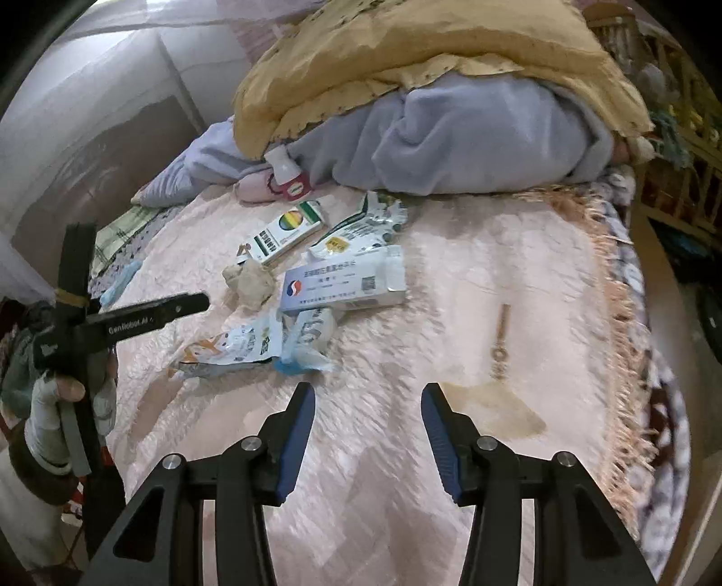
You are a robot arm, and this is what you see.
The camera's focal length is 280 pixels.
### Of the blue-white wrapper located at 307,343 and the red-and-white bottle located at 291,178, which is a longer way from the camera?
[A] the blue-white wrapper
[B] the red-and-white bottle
B

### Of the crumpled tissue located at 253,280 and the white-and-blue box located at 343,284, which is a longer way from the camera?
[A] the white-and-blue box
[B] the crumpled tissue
B

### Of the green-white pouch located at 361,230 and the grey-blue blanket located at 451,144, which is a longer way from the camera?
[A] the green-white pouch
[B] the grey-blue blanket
A

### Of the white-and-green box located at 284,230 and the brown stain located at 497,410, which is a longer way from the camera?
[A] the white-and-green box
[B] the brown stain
A

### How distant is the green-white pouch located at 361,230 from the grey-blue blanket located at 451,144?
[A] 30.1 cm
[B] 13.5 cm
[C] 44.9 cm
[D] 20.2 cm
B

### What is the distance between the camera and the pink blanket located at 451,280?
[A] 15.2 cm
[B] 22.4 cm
B

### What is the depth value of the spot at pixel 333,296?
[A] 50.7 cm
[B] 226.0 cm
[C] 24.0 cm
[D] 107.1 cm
C

